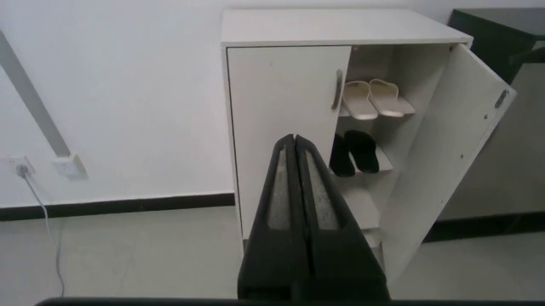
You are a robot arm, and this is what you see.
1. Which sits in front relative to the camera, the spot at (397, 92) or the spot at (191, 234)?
It's the spot at (397, 92).
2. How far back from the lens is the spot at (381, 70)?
The spot at (381, 70) sits about 94.8 centimetres away.
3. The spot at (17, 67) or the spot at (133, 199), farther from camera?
The spot at (133, 199), by depth.
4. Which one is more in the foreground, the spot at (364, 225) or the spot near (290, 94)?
The spot near (290, 94), I think.
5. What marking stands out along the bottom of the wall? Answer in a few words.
A dark horizontal band
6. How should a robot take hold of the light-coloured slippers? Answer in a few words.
Grip gently by the upper strap
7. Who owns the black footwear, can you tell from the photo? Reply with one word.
Unknown
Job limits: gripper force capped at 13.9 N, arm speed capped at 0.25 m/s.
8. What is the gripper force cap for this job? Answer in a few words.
13.9 N
